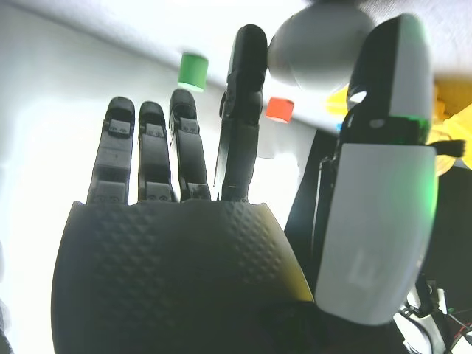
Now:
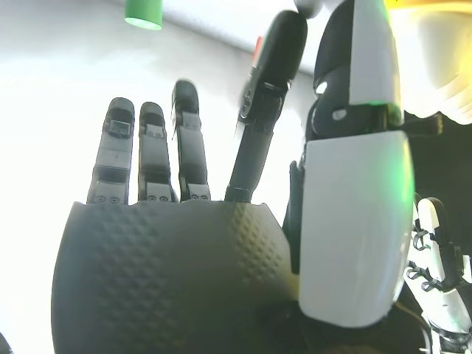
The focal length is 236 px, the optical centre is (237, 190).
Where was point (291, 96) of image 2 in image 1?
[291, 141]
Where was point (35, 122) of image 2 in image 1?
[81, 149]
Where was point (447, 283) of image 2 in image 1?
[422, 310]
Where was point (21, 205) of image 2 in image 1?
[53, 220]
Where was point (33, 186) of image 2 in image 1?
[68, 204]
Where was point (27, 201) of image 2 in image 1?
[60, 217]
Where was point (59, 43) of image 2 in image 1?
[112, 88]
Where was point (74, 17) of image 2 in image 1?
[127, 69]
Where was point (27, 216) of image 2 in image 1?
[57, 230]
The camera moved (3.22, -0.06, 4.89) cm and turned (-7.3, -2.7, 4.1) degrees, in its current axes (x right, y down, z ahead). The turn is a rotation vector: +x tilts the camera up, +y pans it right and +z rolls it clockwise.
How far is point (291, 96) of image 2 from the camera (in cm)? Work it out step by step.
In image 1: (291, 141)
Lens distortion: small
Without the rotation = (291, 141) rotated by (7.3, 2.7, -4.1) degrees = (300, 103)
Disparity in x = 300 − 291 = 9 px, too small to triangulate
Depth by eye ≈ 50.6 cm
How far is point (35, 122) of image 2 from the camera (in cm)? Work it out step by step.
In image 1: (81, 149)
Lens distortion: too large to triangulate
Depth by eye ≈ 24.8 cm
